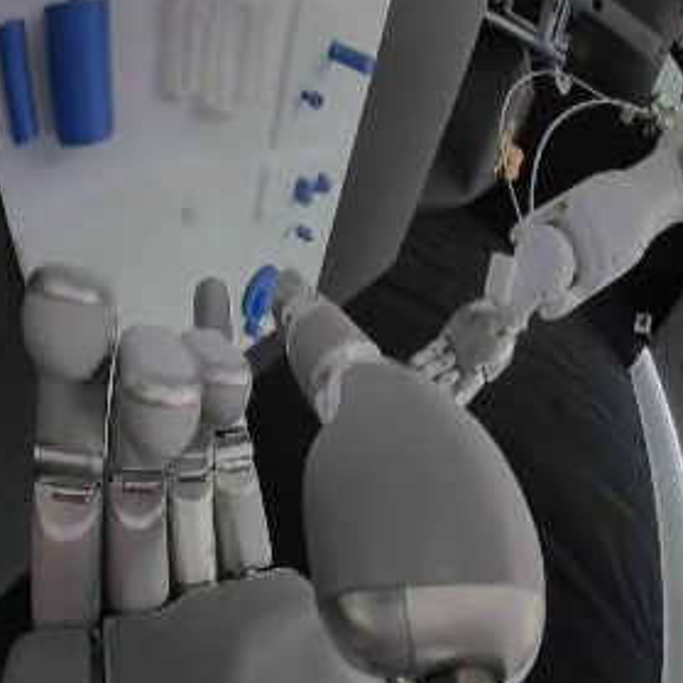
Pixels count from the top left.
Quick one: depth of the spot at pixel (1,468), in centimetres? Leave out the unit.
16
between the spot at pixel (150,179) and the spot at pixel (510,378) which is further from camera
spot at pixel (510,378)
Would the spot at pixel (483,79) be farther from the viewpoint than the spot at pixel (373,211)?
Yes
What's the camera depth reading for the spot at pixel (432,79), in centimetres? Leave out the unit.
52
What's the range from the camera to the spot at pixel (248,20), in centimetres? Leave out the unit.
19
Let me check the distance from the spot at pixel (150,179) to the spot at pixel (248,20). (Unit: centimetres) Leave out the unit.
12
